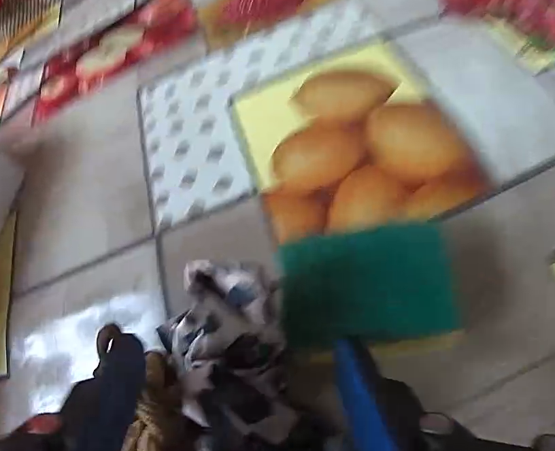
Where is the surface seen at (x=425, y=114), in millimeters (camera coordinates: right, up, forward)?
(73, 54, 191)

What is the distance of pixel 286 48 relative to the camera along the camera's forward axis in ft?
0.807

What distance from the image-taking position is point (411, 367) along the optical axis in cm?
14.0

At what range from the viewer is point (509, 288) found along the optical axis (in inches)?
5.59

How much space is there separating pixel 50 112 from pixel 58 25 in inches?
7.80

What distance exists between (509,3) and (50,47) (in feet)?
1.433

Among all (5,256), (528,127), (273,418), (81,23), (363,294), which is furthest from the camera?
(81,23)

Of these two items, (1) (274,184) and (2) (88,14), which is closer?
(1) (274,184)

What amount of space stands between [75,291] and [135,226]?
0.048m

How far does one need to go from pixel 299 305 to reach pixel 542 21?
0.223m

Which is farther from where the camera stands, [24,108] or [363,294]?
[24,108]

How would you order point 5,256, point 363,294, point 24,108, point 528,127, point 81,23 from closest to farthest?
point 363,294 → point 528,127 → point 5,256 → point 24,108 → point 81,23

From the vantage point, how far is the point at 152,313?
18.3 cm

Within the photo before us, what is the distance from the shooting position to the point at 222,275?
121 mm

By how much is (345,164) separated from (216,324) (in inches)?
4.30

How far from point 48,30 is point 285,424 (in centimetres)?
50.9

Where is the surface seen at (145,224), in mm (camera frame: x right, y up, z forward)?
(-68, 1, 211)

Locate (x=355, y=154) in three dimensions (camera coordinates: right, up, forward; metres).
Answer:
(0.037, 0.033, 0.193)

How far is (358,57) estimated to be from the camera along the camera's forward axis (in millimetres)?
224

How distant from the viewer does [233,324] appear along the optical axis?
0.111 meters

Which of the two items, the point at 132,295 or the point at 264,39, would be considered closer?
the point at 132,295

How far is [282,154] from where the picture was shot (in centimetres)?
20.7

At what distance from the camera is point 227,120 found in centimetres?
23.0
